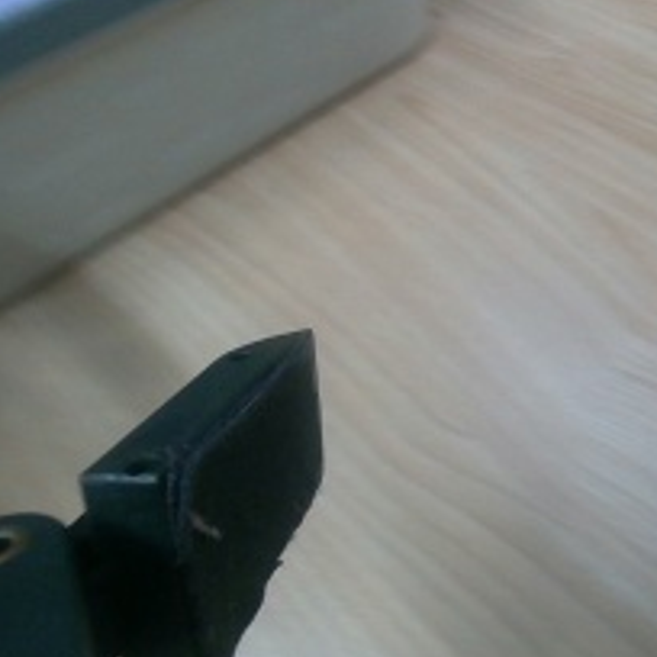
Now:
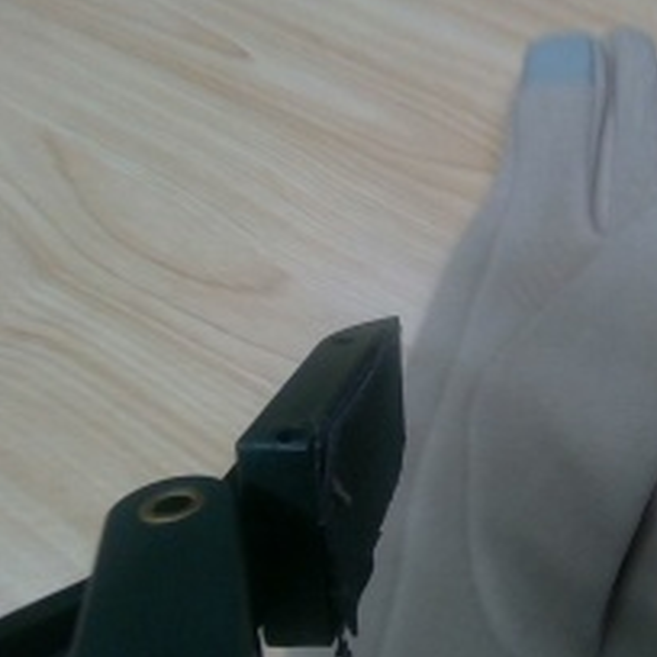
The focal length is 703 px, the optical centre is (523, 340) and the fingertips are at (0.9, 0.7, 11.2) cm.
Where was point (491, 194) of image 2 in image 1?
out of view
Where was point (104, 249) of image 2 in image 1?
out of view
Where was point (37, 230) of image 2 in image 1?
[617, 292]
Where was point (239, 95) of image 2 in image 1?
out of view
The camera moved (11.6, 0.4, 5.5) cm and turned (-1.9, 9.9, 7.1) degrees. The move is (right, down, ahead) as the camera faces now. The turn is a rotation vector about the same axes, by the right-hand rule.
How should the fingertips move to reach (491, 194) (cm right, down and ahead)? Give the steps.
In image 1: out of view, so can't triangulate
Depth ≈ 17.4 cm
Right of the camera = (x − centre x) × depth ÷ focal length = (491 − 523) × 17.4 ÷ 703 = -0.8 cm
Down from the camera = (y − centre y) × depth ÷ focal length = (194 − 340) × 17.4 ÷ 703 = -3.6 cm
From the fingertips = (right, down, depth) − fingertips = (-0.8, -3.6, 17.4) − (0.9, 0.7, 11.2) = (-1.7, -4.3, 6.2) cm
Between the fingers? no
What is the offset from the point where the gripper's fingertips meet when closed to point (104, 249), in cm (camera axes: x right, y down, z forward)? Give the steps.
In image 1: out of view, so can't triangulate
Depth ≈ 17.9 cm
Right of the camera = (x − centre x) × depth ÷ focal length = (104 − 523) × 17.9 ÷ 703 = -10.7 cm
Down from the camera = (y − centre y) × depth ÷ focal length = (249 − 340) × 17.9 ÷ 703 = -2.3 cm
From the fingertips = (right, down, depth) − fingertips = (-10.7, -2.3, 17.9) − (0.9, 0.7, 11.2) = (-11.6, -3.0, 6.7) cm
Between the fingers? no
